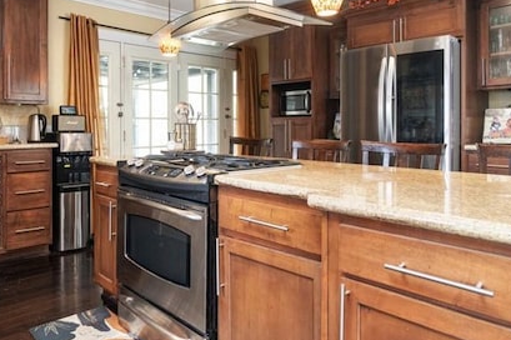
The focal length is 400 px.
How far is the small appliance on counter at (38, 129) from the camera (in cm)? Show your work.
Endpoints: (37, 113), (37, 142)
Real size ≈ 28.0 cm
Size in pixels = 142 - 113 = 29 px
Distance from the camera = focal length * real size / size in pixels = 400 * 28.0 / 29 = 386.2 cm
